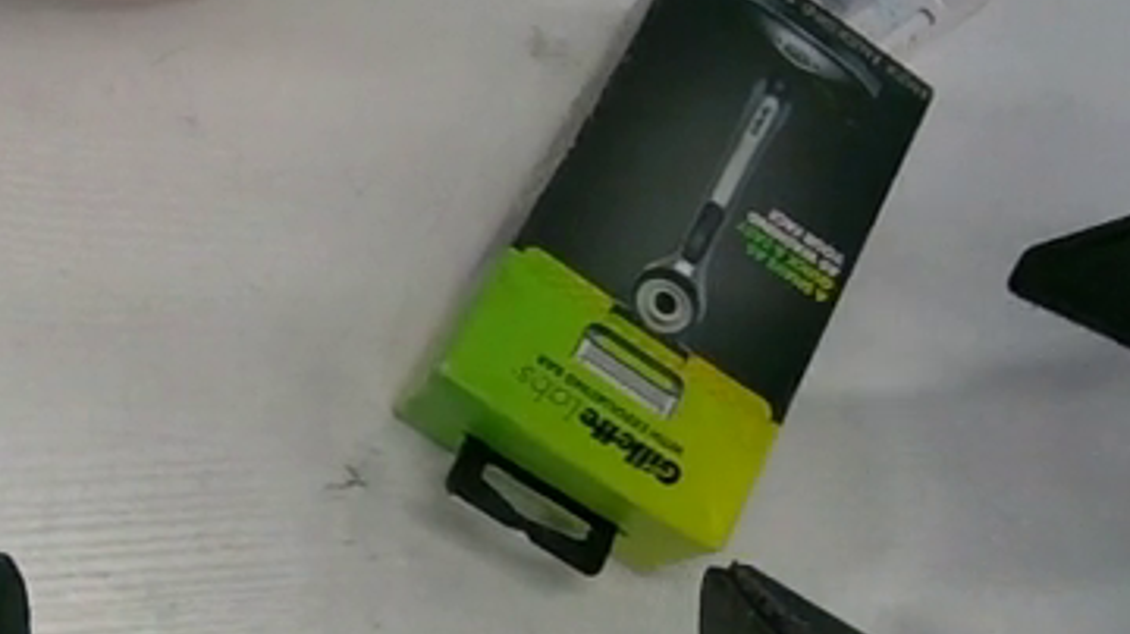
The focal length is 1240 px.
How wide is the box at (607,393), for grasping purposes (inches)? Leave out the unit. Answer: 3.7
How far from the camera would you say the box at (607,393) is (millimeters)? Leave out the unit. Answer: 352
